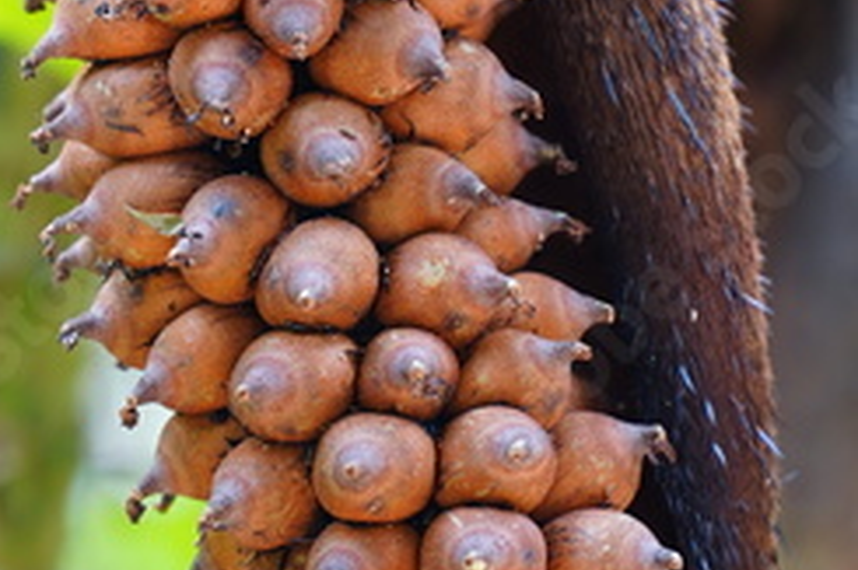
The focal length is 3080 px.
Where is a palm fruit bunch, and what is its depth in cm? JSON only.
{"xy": [341, 208], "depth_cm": 84.2}
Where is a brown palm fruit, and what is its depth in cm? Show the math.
Position in the image: (138, 208)
Edges: (47, 246), (218, 162)
Size in the image = √((218 - 47)² + (246 - 162)²) = 191 px
Real size ≈ 5.2 cm
Depth = focal length × real size / size in the image = 3080 × 5.2 / 191 = 83.9 cm
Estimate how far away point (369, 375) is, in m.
0.82
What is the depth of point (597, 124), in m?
0.89
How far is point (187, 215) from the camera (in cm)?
82.7
